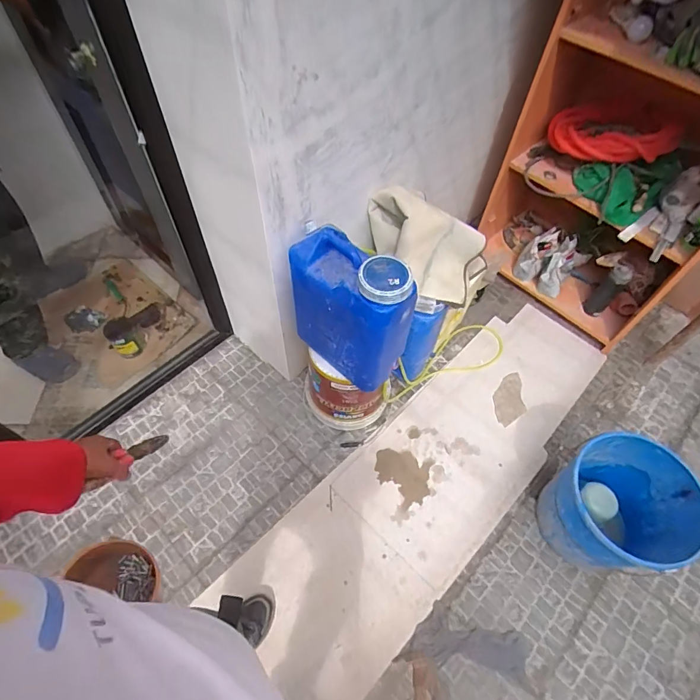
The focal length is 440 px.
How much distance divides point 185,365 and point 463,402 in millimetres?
1092

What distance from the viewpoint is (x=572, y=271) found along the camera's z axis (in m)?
1.857

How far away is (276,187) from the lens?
974 millimetres

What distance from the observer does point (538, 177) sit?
1.641m

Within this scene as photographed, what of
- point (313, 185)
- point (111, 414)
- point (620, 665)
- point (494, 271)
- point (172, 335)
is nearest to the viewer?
point (313, 185)

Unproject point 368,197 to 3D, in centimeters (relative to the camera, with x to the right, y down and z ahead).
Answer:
(5.3, -43.2, 123.6)

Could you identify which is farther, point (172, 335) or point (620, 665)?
point (172, 335)

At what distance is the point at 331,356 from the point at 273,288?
0.291 m

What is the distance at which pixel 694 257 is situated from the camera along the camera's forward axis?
135.7 centimetres

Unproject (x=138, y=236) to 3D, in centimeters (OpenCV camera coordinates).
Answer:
(-95.0, -51.0, 195.7)

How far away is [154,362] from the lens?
1702 mm

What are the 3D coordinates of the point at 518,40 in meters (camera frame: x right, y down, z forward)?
(0.583, -1.070, 1.503)

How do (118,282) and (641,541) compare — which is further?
(118,282)

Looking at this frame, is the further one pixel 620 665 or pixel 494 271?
pixel 494 271

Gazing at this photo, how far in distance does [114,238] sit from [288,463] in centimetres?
139.5

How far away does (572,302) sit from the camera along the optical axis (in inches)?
72.45

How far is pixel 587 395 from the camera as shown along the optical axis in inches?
67.65

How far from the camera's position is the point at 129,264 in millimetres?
1930

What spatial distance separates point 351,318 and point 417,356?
24.84 inches

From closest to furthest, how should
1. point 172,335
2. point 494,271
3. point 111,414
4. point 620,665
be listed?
point 620,665
point 111,414
point 172,335
point 494,271

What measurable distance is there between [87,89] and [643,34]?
5.114 feet

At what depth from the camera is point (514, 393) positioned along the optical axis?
1.707 m

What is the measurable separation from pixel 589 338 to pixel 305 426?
4.134 ft
